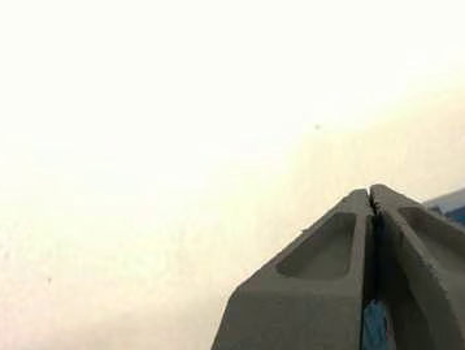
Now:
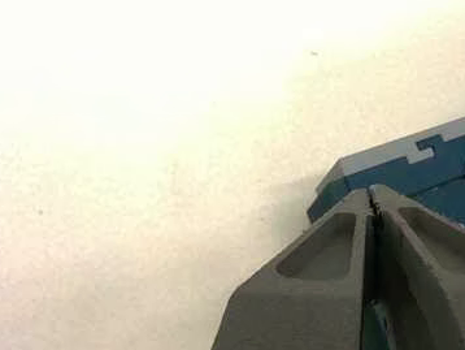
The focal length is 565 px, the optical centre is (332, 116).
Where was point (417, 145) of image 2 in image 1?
hidden
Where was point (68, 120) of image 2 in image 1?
[80, 189]
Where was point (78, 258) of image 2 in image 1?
[84, 326]
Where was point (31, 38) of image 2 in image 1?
[50, 110]
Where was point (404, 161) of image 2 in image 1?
hidden
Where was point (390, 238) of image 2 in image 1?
on the gripper
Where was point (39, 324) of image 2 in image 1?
out of view
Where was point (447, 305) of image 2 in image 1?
on the gripper
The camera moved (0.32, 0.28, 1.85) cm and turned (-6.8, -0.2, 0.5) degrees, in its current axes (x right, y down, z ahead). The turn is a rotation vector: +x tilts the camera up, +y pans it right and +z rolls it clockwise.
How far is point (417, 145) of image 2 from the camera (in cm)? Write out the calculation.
Same point in image 1: hidden, so can't triangulate
Depth by eye ≈ 31.5 cm
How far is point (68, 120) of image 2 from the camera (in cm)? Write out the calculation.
Same point in image 1: (80, 189)
Lens distortion: small
Without the rotation = (80, 189) rotated by (6.8, 0.2, -0.5) degrees = (85, 124)
Disparity in x = 85 - 68 = 17 px
Pixels from centre = 85 - 332 = -247 px
Depth = (focal length · move right - pixels from centre · move ahead) / disparity = (565 · 0.32 - (-247) · 1.85) / 17 = (180.8 - (-456.95)) / 17 = 637.75 / 17 = 37.5 cm
